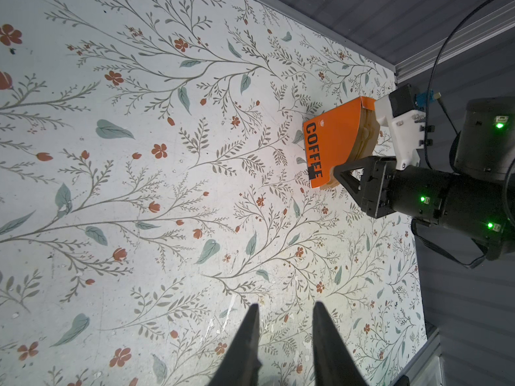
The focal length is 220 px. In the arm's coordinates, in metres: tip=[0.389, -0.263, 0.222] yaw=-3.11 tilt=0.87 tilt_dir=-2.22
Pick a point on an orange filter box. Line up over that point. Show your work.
Orange filter box: pixel (330, 132)
Spot straight below the gripper: (177, 263)
Error right in the image ≈ 0.197 m
Error up in the image ≈ 0.177 m
Image right, in the arm's axes = (cos(yaw), sin(yaw)) = (cos(-3.11), sin(-3.11)) = (-1.000, -0.032)
Image up, in the arm's axes = (-sin(yaw), cos(yaw)) = (0.032, -1.000)
Move = error right × image right + error up × image up = 0.197 × (-1.000, -0.032) + 0.177 × (0.032, -1.000) = (-0.191, -0.183) m
New position = tip + move = (0.389, -0.263) + (-0.191, -0.183) = (0.198, -0.446) m
Length of the move = √((-0.191)² + (-0.183)²) = 0.265 m
Lined up before moving (within 0.02 m)? 0.265 ≥ 0.02, so no
